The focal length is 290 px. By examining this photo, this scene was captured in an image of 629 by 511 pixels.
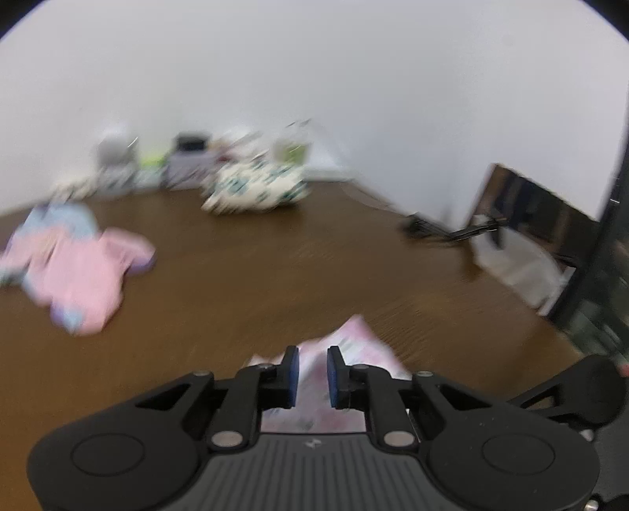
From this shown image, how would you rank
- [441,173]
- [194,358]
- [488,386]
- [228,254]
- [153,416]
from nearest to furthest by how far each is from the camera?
[153,416] → [194,358] → [488,386] → [228,254] → [441,173]

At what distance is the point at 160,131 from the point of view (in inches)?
18.27

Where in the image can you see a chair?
[523,236]

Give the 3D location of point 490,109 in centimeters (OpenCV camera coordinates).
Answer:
(71.3, -70.8, 87.0)

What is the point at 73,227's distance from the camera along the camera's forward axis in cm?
28.0

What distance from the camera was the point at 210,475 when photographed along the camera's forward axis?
4.6 cm

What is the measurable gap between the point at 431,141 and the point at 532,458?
0.998 m

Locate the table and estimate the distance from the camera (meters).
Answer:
[256,267], 0.330 meters

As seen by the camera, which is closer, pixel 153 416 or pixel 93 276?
pixel 153 416

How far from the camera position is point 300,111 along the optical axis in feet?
1.924

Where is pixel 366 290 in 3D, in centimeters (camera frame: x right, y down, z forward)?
(6.0, 0.7, 33.6)

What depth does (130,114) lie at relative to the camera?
1.337ft

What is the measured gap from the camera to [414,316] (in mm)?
313

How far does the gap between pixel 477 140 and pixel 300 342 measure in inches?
44.91

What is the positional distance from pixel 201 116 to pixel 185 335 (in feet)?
1.569

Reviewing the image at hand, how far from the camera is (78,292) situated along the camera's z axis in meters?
0.209

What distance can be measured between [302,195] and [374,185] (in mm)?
434

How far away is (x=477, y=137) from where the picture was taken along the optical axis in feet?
3.049

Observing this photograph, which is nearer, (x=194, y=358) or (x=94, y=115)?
(x=194, y=358)
